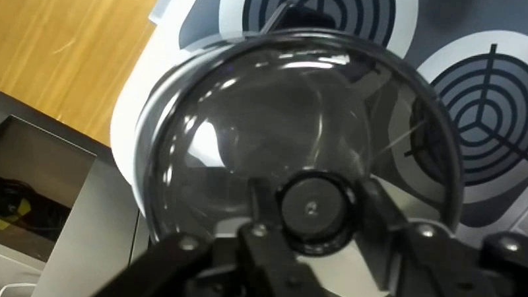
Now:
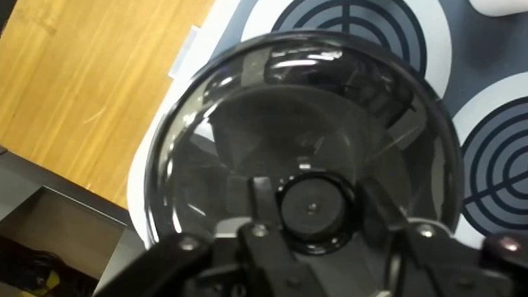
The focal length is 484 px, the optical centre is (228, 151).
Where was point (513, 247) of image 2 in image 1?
on the gripper
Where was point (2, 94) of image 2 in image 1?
out of view
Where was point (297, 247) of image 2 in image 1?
moved
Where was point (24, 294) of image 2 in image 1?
out of view
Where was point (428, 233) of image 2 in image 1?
on the gripper
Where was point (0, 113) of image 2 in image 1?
out of view
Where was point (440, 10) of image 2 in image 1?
out of view
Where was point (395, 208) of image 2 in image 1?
on the gripper
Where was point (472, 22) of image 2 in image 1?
out of view
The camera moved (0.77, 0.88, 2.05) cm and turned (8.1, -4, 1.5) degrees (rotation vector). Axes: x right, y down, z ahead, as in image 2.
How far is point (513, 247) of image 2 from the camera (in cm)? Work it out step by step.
Match in image 1: it moves with the camera, so can't triangulate
Depth ≈ 11.7 cm
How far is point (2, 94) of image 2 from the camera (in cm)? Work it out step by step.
Match in image 1: out of view, so can't triangulate
Depth ≈ 80.4 cm
